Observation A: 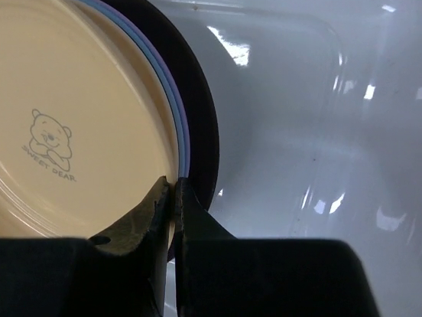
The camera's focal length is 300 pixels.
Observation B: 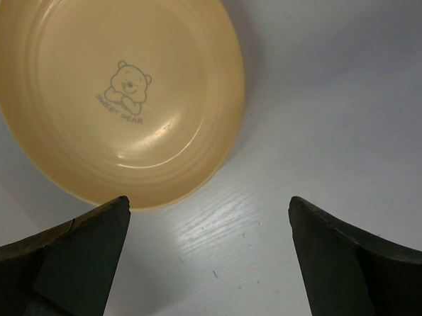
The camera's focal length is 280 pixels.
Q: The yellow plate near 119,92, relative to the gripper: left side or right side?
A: left
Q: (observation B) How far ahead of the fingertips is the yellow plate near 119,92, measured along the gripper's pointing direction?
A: 113 mm
